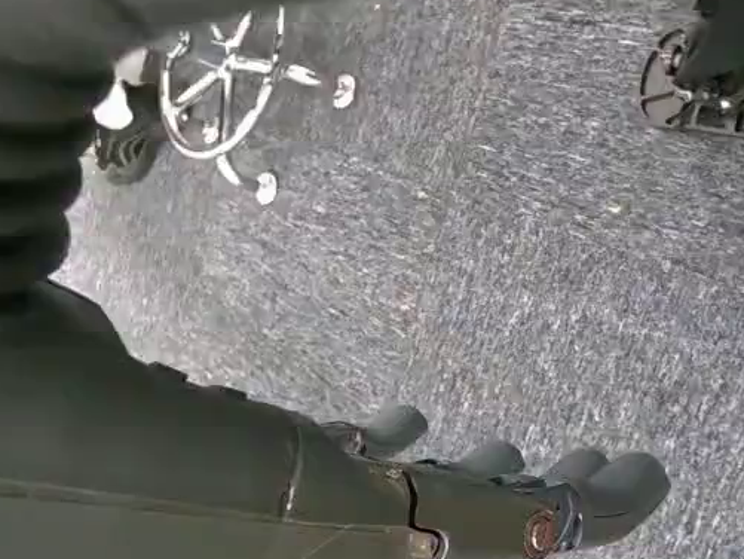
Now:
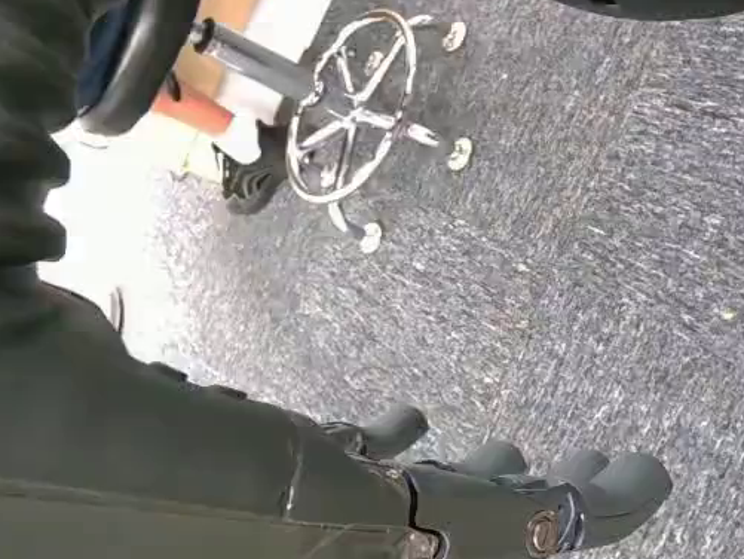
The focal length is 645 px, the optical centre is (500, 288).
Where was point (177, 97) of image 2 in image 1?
hidden
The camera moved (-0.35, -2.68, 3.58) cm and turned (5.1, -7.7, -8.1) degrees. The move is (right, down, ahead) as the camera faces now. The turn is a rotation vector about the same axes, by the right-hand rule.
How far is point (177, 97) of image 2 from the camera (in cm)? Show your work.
Same point in image 1: hidden, so can't triangulate
Estimated depth ~ 108.7 cm
